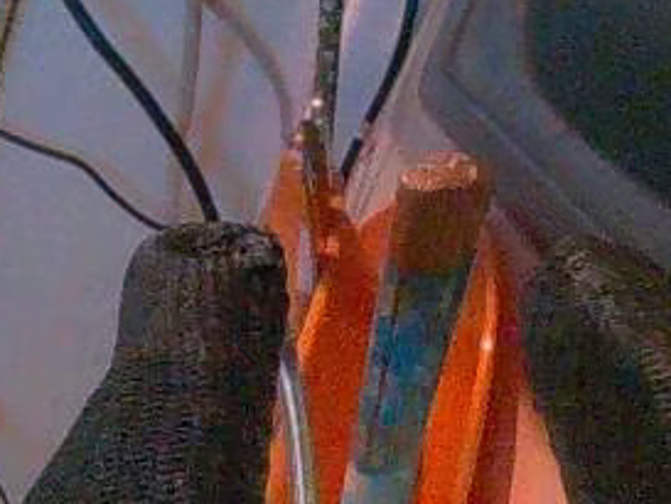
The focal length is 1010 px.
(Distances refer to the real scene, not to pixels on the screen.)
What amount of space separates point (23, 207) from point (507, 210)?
298mm

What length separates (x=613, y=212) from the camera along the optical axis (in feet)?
0.872

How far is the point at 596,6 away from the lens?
0.384 m

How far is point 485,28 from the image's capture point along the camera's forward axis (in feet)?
1.356

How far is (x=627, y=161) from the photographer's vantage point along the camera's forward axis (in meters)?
0.287

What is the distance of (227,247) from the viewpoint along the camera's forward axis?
9.6 cm

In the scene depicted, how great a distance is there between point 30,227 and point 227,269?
46.8 centimetres

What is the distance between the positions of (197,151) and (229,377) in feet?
1.484

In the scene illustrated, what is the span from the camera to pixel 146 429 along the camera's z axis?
7.0cm

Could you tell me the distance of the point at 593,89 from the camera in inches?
13.72

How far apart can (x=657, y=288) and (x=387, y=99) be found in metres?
0.434

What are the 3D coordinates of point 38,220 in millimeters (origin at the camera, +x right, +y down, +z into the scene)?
(-161, -17, 533)

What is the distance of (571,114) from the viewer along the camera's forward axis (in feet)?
1.080

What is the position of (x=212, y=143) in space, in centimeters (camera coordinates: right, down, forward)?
(-6.5, -5.7, 52.3)
